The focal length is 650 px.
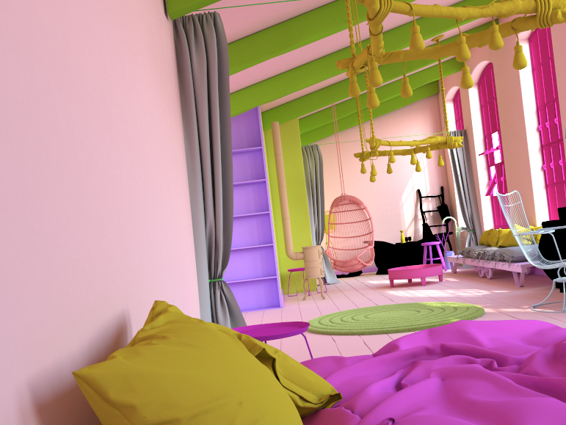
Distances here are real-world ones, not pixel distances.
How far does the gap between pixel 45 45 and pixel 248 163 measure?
769 cm

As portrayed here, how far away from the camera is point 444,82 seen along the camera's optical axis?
46.8 feet

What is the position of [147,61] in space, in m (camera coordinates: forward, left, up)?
(3.69, 0.76, 0.85)

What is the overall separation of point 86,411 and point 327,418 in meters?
0.87

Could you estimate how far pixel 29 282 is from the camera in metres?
1.61

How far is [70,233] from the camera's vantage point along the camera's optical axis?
6.47ft

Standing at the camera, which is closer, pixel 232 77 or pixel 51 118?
pixel 51 118

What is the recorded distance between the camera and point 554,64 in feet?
30.6

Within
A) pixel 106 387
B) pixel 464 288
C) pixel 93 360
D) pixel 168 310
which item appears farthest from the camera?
pixel 464 288

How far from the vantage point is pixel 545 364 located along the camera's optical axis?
248 cm

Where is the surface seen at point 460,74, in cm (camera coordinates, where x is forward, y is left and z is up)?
(1305, -350, 271)

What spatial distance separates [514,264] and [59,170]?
786 centimetres

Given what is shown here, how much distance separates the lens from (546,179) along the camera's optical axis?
9.97m

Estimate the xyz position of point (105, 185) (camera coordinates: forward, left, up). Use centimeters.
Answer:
(245, 67, 10)

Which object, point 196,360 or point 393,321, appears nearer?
point 196,360

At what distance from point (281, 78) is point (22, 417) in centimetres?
754

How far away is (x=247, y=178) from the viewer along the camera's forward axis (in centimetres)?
964

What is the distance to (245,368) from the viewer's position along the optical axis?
188 centimetres

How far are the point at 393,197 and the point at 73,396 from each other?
1342cm

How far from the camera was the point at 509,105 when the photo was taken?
1060 centimetres

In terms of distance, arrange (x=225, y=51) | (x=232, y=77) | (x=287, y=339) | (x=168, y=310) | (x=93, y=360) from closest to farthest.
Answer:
1. (x=93, y=360)
2. (x=168, y=310)
3. (x=225, y=51)
4. (x=287, y=339)
5. (x=232, y=77)

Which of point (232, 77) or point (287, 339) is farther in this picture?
point (232, 77)

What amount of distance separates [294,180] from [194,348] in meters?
9.84
